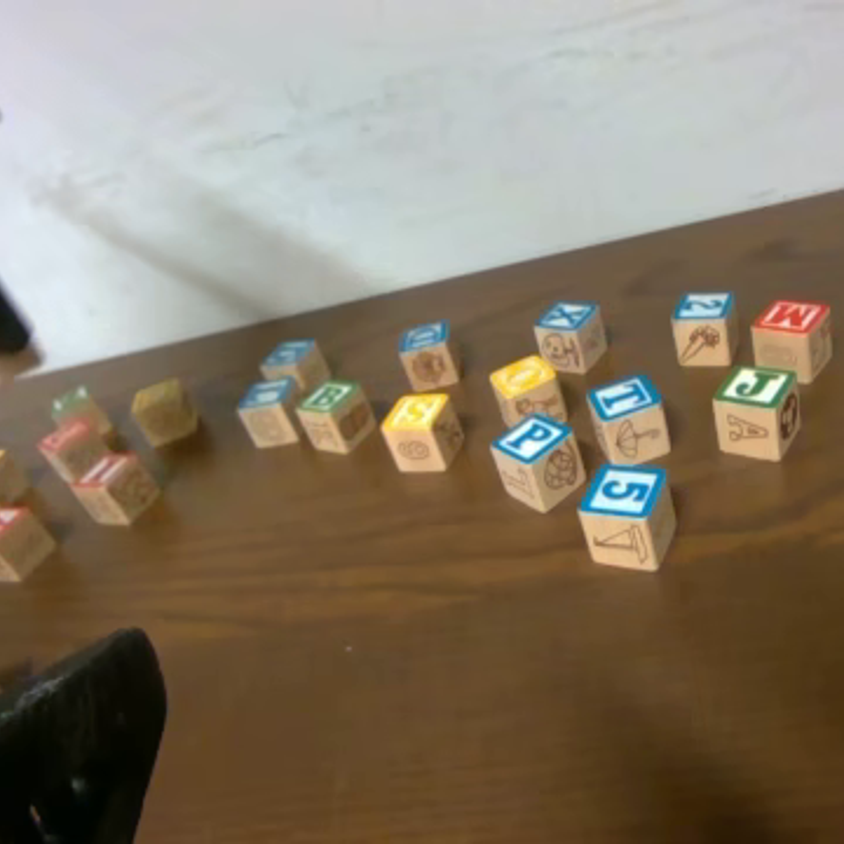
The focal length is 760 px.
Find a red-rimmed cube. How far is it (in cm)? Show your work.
Position in the image: (791, 329)
Edges: (753, 342), (831, 342)
Apparent size = 831 - 753 = 78 px
True size ≈ 3.8 cm
Depth = focal length × true size / apparent size = 760 × 3.8 / 78 = 37.0 cm
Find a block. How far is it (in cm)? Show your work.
Position in the image: (624, 505)
Edges: (624, 567), (629, 468)
Apparent size = √((629 - 624)² + (567 - 468)²) = 99 px
True size ≈ 4.0 cm
Depth = focal length × true size / apparent size = 760 × 4.0 / 99 = 30.7 cm
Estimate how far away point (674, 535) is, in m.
0.325
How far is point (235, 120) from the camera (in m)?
0.560
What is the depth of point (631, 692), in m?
0.268
